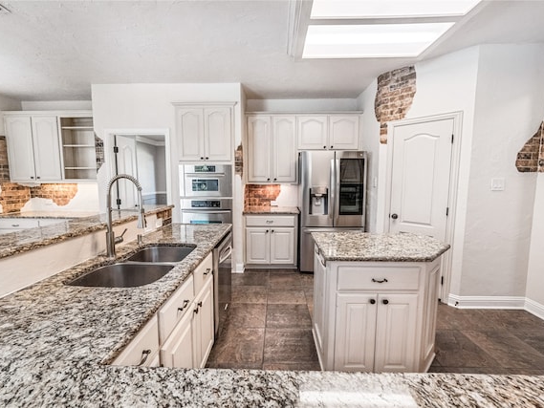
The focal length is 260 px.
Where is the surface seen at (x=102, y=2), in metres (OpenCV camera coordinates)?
(-1.24, -1.48, 1.91)

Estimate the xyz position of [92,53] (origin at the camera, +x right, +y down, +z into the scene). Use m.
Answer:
(-1.88, -1.57, 2.74)

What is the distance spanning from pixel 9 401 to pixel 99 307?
0.44 m

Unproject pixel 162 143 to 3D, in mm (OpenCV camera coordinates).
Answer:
(-1554, -855, 3674)

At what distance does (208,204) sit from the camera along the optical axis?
362cm

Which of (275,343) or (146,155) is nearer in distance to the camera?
(275,343)

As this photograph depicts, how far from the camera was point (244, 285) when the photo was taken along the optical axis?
130 inches

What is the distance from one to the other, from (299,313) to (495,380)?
2.15 m

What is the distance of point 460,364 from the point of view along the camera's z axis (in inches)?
73.5

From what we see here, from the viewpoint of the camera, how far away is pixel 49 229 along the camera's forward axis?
1521 mm

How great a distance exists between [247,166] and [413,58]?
98.8 inches

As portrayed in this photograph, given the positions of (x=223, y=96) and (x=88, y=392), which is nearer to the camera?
(x=88, y=392)

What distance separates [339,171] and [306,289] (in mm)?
1650

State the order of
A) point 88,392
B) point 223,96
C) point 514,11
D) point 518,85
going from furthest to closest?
point 223,96, point 518,85, point 514,11, point 88,392

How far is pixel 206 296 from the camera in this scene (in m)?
1.78

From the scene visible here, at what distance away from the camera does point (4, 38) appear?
244 cm

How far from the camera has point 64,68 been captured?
3.08m

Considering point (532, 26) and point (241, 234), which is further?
point (241, 234)

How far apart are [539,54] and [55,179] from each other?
20.6 feet

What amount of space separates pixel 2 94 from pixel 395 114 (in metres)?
5.68

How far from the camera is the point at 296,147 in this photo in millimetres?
3972

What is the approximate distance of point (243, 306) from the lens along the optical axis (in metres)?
2.76

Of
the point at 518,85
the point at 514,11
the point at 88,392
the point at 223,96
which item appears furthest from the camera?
the point at 223,96
